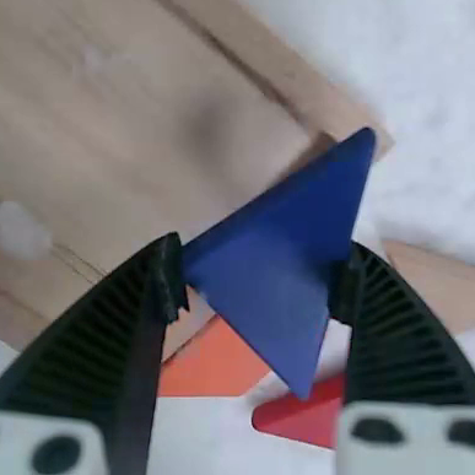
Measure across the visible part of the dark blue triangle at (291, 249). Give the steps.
Real size ≈ 2.9 cm
Edge pixels: (212, 227), (337, 263)
Apparent size = √((337 − 212)² + (263 − 227)²) = 130 px
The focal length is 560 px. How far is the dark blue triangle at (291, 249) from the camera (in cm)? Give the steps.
Depth = focal length × real size / apparent size = 560 × 2.9 / 130 = 12.5 cm
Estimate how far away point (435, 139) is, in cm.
16.1
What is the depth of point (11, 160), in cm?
16.2
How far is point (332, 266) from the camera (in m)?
0.12
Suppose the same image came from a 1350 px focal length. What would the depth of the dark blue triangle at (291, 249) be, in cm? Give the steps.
Depth = focal length × real size / apparent size = 1350 × 2.9 / 130 = 30.1 cm
